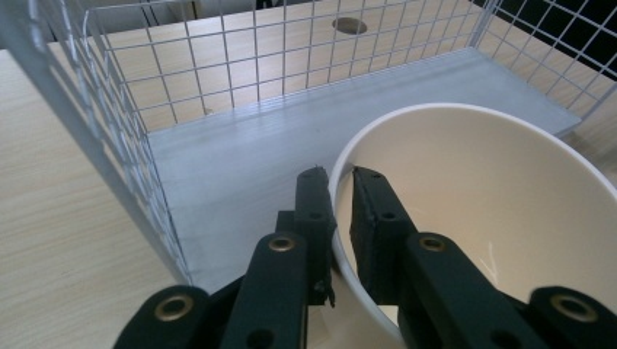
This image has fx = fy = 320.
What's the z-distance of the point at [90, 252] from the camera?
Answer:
Roughly 20.9 centimeters from the viewpoint.
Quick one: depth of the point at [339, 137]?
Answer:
Around 27.4 centimeters.
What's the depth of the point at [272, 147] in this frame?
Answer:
Somewhere near 26.0 centimeters.
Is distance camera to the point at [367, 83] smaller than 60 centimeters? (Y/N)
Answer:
Y
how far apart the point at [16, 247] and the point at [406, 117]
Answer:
Looks like 25.8 centimeters.
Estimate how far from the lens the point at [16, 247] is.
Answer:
About 20.7 centimeters.
